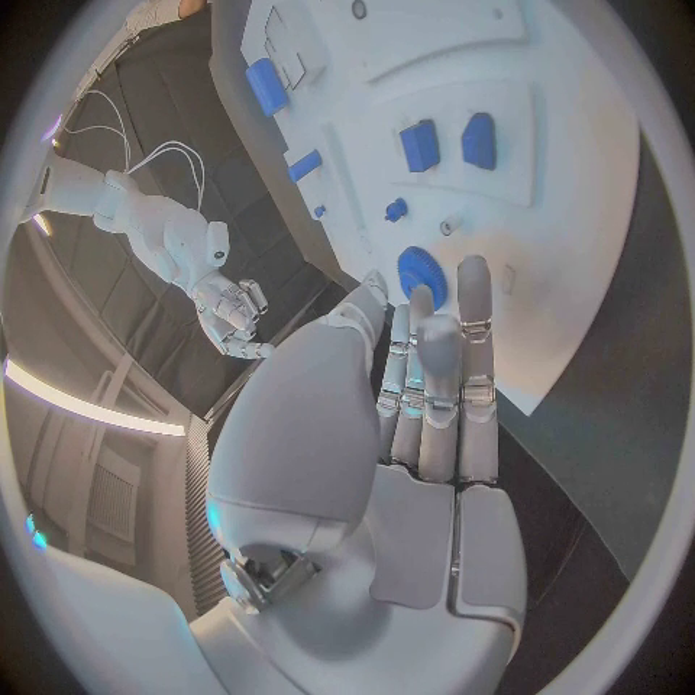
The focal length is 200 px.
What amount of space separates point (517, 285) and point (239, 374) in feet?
4.910

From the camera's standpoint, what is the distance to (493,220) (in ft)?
0.310

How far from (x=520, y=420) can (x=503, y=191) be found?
19.1 cm

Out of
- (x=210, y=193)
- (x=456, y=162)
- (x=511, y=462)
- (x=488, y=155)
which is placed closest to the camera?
(x=488, y=155)

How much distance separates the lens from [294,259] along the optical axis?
1.195 meters

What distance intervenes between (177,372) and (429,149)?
1.521 meters

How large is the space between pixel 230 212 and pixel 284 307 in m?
0.652

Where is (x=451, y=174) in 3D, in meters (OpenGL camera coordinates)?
(0.061, 0.085, -0.094)

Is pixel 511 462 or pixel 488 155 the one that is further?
pixel 511 462

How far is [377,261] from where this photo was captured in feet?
0.792

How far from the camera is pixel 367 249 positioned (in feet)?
0.803

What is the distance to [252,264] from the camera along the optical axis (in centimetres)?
111.8

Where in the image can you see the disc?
[423, 277]

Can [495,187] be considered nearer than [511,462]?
Yes

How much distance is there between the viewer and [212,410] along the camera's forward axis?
1.256 m

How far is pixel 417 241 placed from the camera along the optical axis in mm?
164

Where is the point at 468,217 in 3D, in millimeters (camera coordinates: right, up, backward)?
(79, 71, -109)

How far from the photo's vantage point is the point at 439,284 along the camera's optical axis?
0.534 ft
